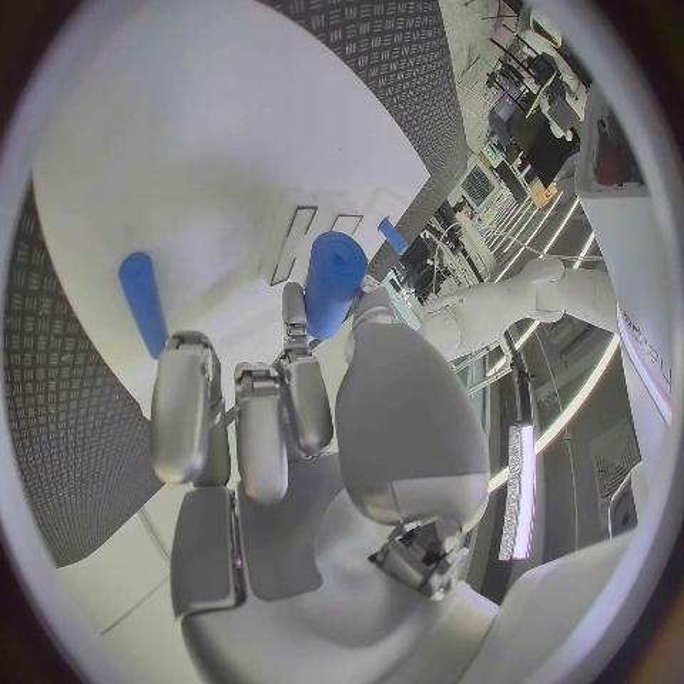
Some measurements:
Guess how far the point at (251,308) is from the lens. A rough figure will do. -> 160 mm
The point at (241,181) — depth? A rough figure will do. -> 73 mm
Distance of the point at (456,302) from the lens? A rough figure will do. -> 349 mm
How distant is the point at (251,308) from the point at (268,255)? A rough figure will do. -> 52 mm
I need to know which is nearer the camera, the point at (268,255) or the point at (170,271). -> the point at (170,271)
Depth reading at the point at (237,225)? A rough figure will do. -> 90 mm
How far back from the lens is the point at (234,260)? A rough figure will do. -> 106 mm
